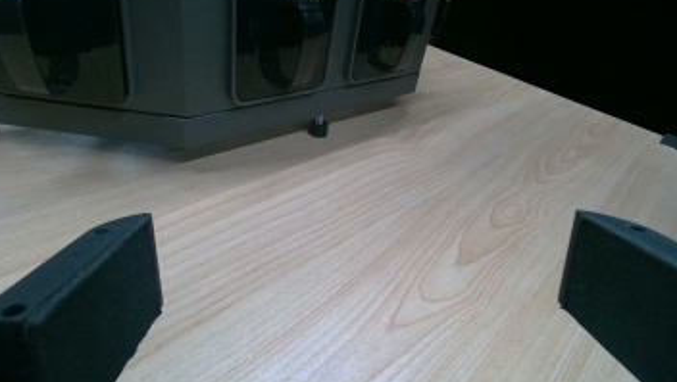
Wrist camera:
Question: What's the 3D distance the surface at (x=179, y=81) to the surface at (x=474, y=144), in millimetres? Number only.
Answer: 265

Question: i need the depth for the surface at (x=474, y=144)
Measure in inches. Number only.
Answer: 15.3

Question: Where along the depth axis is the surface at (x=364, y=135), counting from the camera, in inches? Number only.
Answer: 14.1

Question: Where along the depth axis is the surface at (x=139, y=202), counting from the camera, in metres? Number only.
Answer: 0.231

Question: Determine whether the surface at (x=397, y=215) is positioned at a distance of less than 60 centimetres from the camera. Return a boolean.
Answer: true

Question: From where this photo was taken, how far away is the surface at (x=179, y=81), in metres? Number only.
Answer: 0.230

